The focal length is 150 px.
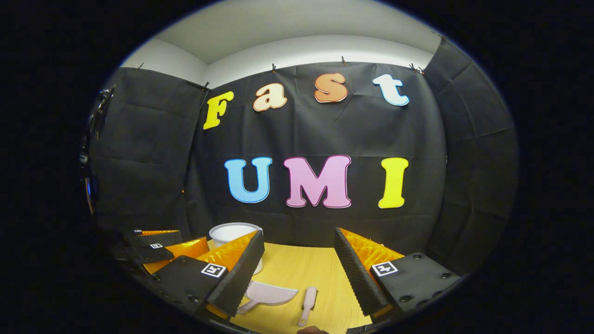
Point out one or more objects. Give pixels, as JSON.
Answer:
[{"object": "desktop", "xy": [301, 268]}, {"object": "dustpan", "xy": [271, 295]}, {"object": "bin", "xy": [229, 232]}]

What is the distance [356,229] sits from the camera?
56.8 centimetres

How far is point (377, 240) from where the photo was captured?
548mm

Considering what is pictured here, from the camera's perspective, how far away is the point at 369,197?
1.791 feet
